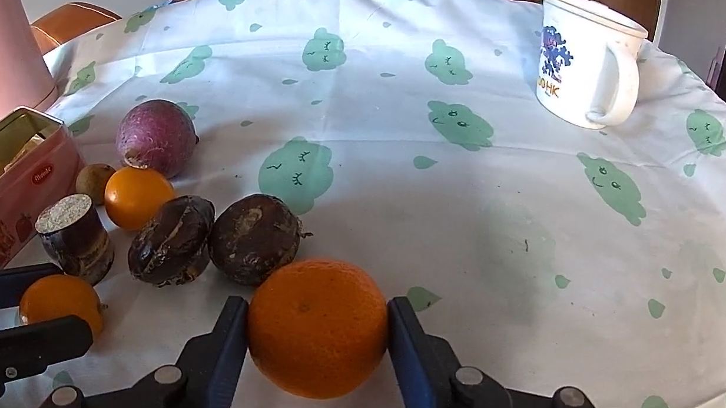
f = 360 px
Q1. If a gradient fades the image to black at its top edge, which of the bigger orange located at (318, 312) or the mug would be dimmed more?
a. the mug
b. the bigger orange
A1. a. the mug

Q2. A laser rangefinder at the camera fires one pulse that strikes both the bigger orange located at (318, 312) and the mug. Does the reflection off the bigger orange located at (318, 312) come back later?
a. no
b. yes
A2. a. no

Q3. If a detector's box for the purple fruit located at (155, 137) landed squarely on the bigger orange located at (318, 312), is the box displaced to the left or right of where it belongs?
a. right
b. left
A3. a. right

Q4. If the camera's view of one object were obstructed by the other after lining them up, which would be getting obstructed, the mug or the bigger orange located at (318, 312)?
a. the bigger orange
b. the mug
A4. b. the mug

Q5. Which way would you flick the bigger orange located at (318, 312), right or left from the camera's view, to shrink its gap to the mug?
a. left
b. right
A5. b. right

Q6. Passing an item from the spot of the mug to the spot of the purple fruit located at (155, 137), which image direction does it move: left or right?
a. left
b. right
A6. a. left

